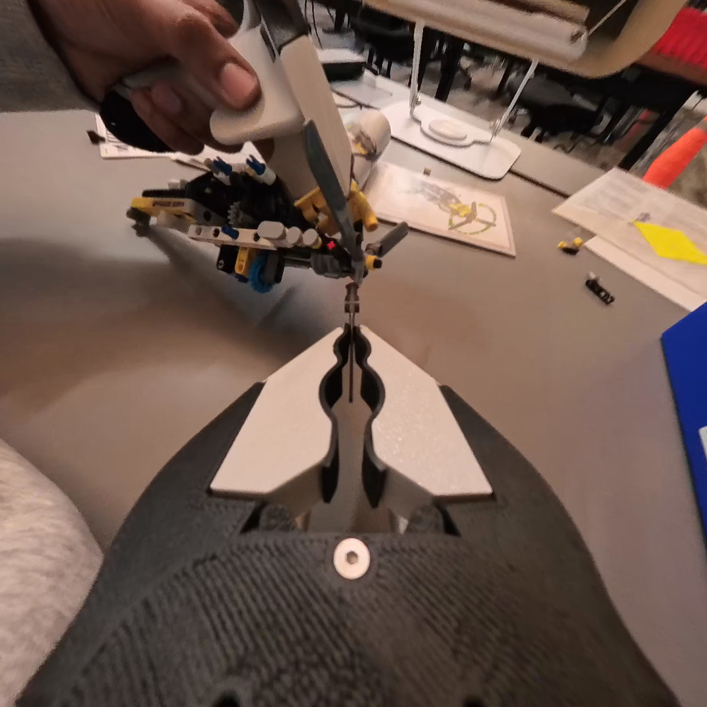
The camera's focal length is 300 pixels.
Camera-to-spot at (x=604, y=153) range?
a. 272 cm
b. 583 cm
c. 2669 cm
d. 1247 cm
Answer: a
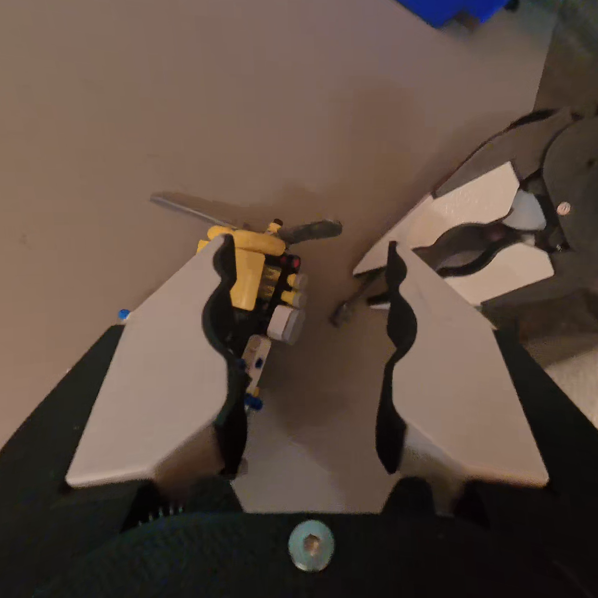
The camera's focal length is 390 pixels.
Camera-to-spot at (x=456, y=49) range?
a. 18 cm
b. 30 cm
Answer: b
